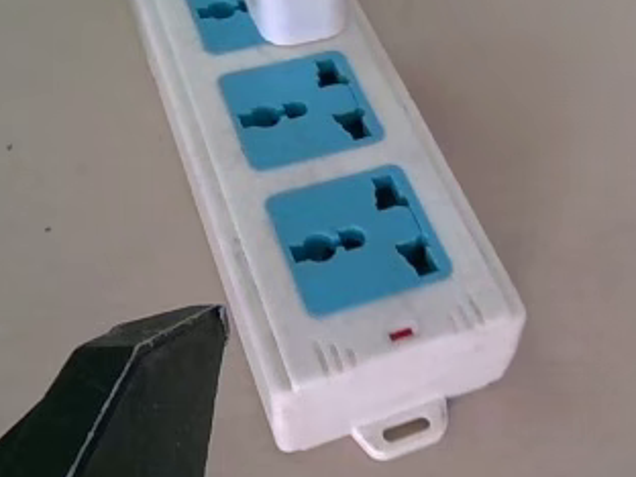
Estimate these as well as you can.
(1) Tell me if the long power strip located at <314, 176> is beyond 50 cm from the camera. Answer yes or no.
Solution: no
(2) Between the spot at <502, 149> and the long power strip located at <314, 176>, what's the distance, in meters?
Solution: 0.083 m
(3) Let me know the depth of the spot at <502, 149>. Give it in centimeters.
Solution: 24.8 cm
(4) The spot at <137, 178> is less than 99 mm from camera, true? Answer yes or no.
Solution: no
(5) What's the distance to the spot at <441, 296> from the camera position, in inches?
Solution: 6.8 in
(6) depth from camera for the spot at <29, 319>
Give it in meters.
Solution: 0.214 m
